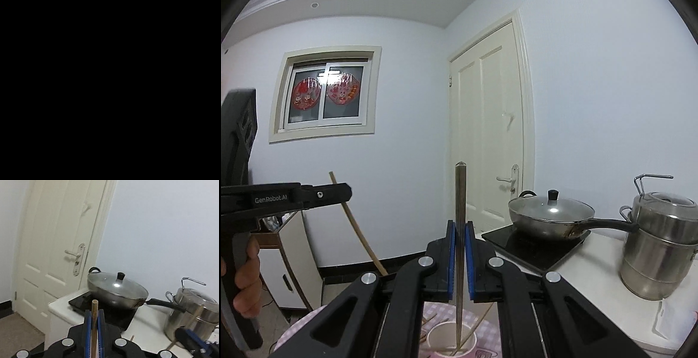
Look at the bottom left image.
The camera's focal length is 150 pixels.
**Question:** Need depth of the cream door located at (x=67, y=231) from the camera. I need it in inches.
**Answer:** 43.1 inches, roughly.

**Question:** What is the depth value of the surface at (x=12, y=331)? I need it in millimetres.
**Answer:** Maybe 1172 millimetres.

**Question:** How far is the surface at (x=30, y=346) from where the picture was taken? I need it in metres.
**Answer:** About 1.100 metres from the camera.

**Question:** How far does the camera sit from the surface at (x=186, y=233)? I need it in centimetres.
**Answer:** Maybe 80.2 centimetres.

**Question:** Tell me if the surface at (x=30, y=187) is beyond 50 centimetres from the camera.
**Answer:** yes

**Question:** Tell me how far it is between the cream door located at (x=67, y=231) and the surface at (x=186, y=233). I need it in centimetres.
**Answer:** approx 86.2 centimetres

